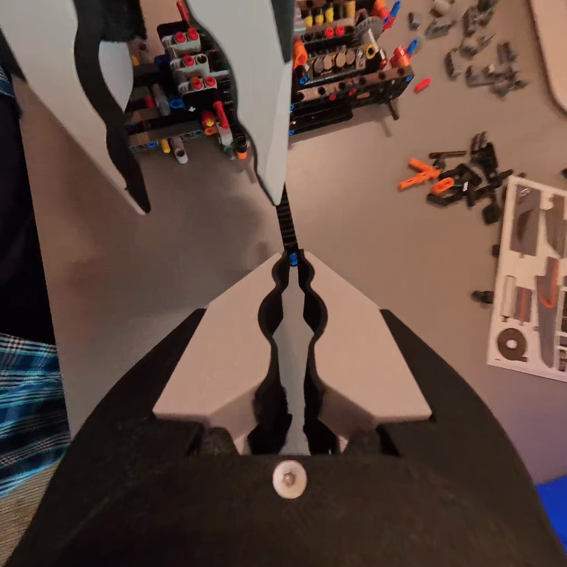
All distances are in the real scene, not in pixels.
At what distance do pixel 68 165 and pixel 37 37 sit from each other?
0.12 metres

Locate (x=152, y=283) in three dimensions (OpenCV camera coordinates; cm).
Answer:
(-8.5, 0.0, 19.1)

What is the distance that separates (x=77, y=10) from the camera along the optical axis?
9.2 cm

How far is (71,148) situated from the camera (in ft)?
0.65

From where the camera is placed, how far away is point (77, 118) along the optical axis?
0.372 ft

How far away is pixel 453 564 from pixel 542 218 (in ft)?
0.90

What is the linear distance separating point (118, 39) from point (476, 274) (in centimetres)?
25.3

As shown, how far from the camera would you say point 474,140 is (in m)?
0.23

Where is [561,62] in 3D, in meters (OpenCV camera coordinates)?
(0.253, -0.201, 0.249)

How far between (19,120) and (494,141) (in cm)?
35.6

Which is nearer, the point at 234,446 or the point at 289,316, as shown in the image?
the point at 234,446

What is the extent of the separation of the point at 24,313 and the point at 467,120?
35.2 cm

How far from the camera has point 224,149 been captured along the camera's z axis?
20.3cm

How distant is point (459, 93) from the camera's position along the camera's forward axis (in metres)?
0.24

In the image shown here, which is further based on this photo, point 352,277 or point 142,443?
point 352,277

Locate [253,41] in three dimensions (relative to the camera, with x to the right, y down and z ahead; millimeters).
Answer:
(-10, -81, 95)

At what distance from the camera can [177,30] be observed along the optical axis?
0.18 meters

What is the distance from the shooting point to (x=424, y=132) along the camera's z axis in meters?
0.23

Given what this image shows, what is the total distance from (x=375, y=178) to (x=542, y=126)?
166mm

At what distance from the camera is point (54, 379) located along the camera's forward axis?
0.21 metres
